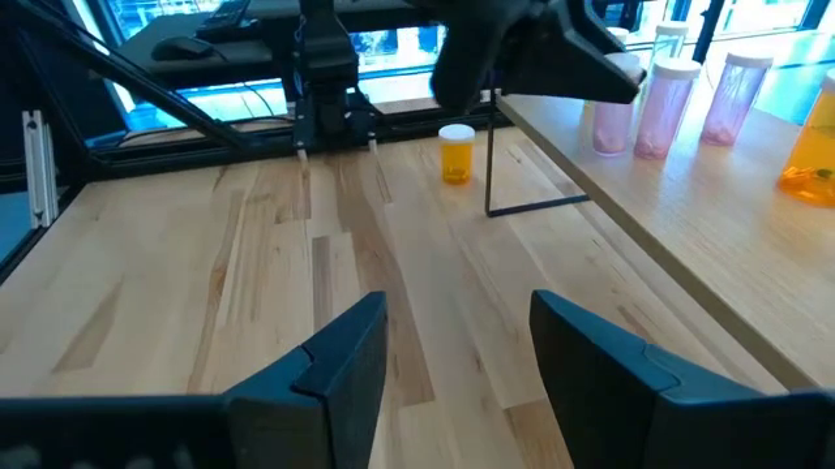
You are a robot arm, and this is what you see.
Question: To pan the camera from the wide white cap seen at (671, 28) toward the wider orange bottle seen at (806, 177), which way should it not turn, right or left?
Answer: left

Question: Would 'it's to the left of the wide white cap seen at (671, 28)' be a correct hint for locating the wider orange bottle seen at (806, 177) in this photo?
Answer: no

